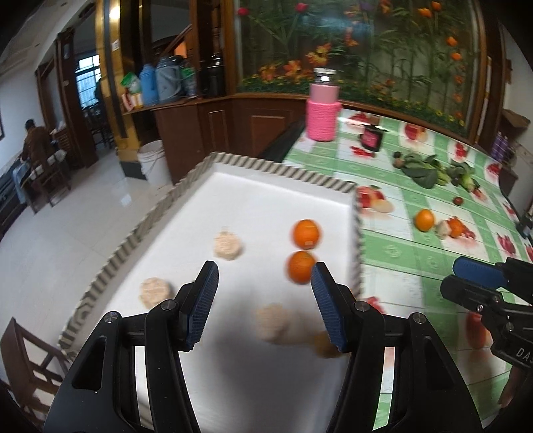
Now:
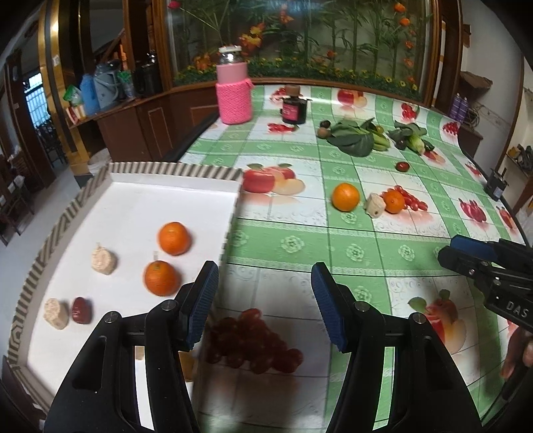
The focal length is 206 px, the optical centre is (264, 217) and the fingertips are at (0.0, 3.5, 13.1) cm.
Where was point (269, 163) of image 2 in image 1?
[362, 183]
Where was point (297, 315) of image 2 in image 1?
[404, 304]
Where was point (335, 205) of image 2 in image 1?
[417, 226]
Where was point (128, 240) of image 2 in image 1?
[249, 229]
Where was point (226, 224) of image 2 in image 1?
[344, 229]
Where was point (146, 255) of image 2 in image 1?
[274, 246]
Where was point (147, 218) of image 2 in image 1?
[266, 212]
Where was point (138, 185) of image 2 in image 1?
[245, 180]
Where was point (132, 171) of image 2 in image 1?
[244, 166]
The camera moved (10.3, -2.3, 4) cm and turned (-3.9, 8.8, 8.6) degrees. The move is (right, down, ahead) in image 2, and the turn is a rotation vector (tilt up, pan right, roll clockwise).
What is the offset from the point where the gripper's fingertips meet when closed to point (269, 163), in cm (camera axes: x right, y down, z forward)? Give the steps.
Same point in image 1: (362, 183)
Lens distortion: too large to triangulate
Depth by eye ≈ 31.4 cm
Right of the camera ≈ 0.9 cm
Down from the camera ≈ -8.5 cm
Offset = (right, down, depth) - fingertips = (0.9, -8.5, 31.4) - (0.0, 3.5, 13.1) = (0.9, -12.0, 18.3) cm
Between the fingers? no
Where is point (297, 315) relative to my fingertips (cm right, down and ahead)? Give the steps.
Same point in image 1: (404, 304)
Lens distortion: too large to triangulate
Depth by eye ≈ 15.5 cm
Right of the camera ≈ 2.8 cm
Down from the camera ≈ 8.1 cm
Offset = (right, down, depth) - fingertips = (2.8, 8.1, 15.5) - (0.0, 3.5, 13.1) = (2.8, 4.6, 2.4) cm
Between the fingers? no
